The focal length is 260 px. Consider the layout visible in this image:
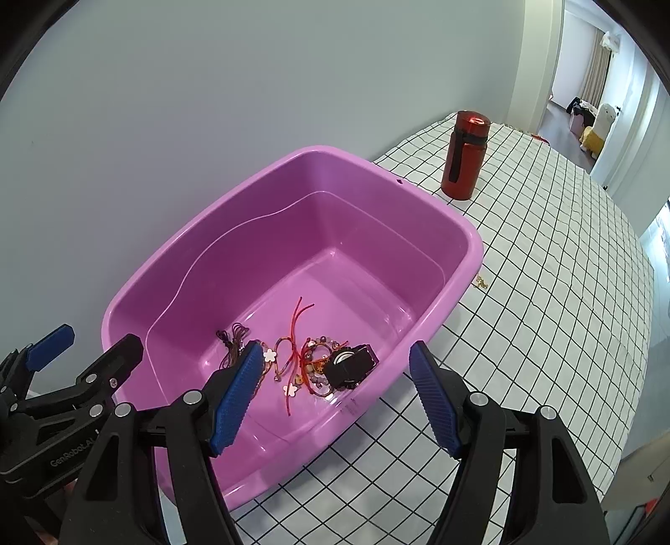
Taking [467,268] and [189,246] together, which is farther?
[189,246]

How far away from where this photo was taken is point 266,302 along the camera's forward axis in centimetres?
38.5

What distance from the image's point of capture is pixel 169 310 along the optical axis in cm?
26.8

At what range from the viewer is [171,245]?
0.757 ft

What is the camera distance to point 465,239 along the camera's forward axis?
0.192m

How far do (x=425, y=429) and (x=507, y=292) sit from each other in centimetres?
25.2

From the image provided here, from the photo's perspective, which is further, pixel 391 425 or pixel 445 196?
pixel 445 196

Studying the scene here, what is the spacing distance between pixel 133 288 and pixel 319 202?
0.256 metres

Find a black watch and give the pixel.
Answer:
(349,362)

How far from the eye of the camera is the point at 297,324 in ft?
1.198

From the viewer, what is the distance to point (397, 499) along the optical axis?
23.6 centimetres

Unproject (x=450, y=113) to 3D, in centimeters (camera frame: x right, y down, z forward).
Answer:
(38.4, -57.7, 65.6)

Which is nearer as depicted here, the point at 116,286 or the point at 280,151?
the point at 116,286

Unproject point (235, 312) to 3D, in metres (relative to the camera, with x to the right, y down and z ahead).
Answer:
(-0.149, 0.038, 0.363)

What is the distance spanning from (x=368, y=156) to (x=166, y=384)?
1.908 feet

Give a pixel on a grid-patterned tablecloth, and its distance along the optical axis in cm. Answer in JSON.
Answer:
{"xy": [544, 293], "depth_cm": 34.2}

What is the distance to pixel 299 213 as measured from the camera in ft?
1.099

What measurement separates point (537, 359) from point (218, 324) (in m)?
0.487

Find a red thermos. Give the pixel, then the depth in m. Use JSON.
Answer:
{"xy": [465, 154], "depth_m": 0.369}

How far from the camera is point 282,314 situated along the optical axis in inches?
14.73
